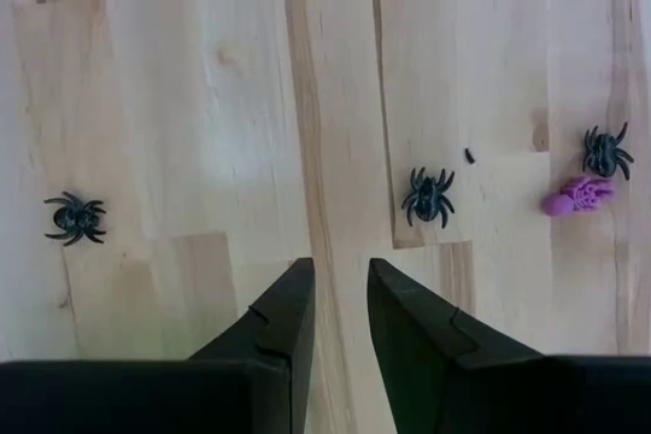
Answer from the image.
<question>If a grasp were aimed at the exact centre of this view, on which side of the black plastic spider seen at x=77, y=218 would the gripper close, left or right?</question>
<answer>right</answer>
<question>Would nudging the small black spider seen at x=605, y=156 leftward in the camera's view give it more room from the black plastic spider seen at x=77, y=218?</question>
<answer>no</answer>
